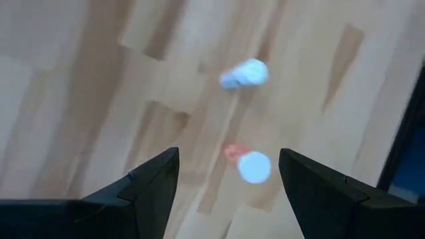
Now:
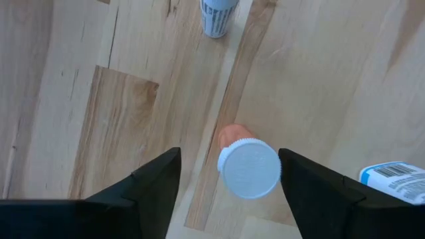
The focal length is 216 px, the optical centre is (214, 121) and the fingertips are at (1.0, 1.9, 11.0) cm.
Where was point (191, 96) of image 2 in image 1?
[210, 124]
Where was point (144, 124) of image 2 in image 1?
[178, 140]
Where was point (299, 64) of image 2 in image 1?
[274, 109]
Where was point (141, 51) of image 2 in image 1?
[181, 93]
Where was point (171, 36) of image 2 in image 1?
[200, 85]
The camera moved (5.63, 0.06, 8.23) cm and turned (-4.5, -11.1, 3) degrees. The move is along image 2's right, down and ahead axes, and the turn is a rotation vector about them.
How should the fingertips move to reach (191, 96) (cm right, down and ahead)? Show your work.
Match in image 1: (210, 124)
Lens distortion: small
Corrected for the turn = (210, 124) rotated by (4.5, 11.1, -3) degrees = (252, 106)
Disparity in x = 252 - 191 = 61 px
Pixels from centre = 252 - 214 = 38 px
Depth = (focal length * move right - pixels from centre * move ahead) / disparity = (216 * 5.63 - 38 * 8.23) / 61 = (1216.08 - 312.74) / 61 = 903.34 / 61 = 14.8 cm
Right of the camera = (x - centre x) * depth / focal length = (191 - 214) * 14.8 / 216 = -1.6 cm
Down from the camera = (y - centre y) * depth / focal length = (96 - 121) * 14.8 / 216 = -1.7 cm
Offset = (right, down, depth) - fingertips = (-1.6, -1.7, 14.8) - (1.0, 1.9, 11.0) = (-2.6, -3.6, 3.8) cm
Between the fingers? no
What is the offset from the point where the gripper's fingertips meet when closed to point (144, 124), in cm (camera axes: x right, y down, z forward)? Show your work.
Match in image 1: (178, 140)
Lens distortion: small
Corrected for the turn = (178, 140) rotated by (4.5, 11.1, -3) degrees = (221, 124)
Disparity in x = 221 - 144 = 77 px
Pixels from centre = 221 - 214 = 7 px
Depth = (focal length * move right - pixels from centre * move ahead) / disparity = (216 * 5.63 - 7 * 8.23) / 77 = (1216.08 - 57.61) / 77 = 1158.47 / 77 = 15.0 cm
Right of the camera = (x - centre x) * depth / focal length = (144 - 214) * 15.0 / 216 = -4.9 cm
Down from the camera = (y - centre y) * depth / focal length = (124 - 121) * 15.0 / 216 = 0.2 cm
Offset = (right, down, depth) - fingertips = (-4.9, 0.2, 15.0) - (1.0, 1.9, 11.0) = (-5.9, -1.7, 4.0) cm
Between the fingers? no
